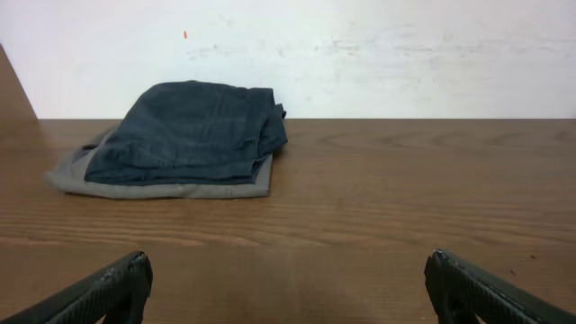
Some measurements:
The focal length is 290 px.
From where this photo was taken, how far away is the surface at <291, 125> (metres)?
0.588
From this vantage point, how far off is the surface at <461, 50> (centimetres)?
54.2
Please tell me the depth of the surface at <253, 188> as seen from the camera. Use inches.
15.0
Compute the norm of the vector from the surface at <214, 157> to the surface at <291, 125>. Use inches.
8.9
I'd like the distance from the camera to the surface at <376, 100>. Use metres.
0.594
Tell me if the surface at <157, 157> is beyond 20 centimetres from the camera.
yes
